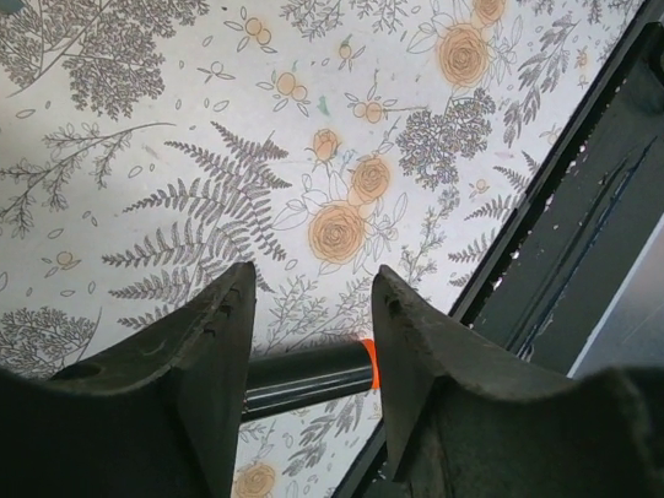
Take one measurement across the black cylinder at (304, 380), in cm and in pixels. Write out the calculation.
Physical size ~ 3.4 cm
Endpoints: (297, 350), (311, 405)
Apparent size = sqrt((311 - 297)**2 + (405 - 350)**2) = 57 px
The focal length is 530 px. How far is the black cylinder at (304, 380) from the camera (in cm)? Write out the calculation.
Distance = focal length * physical size / apparent size = 530 * 3.4 / 57 = 31.6 cm
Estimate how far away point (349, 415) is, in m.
0.37
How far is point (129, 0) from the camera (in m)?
0.27
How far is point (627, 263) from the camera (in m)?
0.45
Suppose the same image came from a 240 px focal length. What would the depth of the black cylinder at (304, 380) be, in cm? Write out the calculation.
Distance = focal length * physical size / apparent size = 240 * 3.4 / 57 = 14.3 cm
